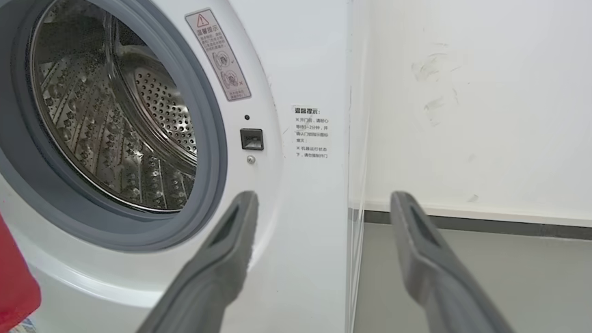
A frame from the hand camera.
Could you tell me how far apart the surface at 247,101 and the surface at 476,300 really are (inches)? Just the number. 11.3
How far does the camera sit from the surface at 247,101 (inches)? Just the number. 12.9
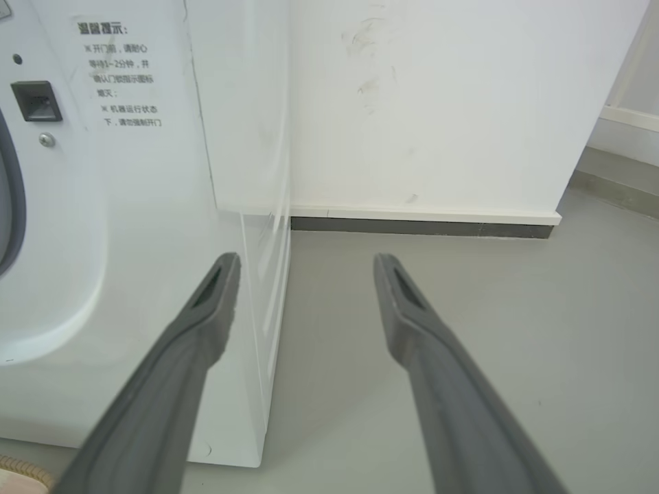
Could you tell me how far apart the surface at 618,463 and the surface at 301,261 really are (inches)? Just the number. 25.8
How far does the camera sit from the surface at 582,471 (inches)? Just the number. 19.1
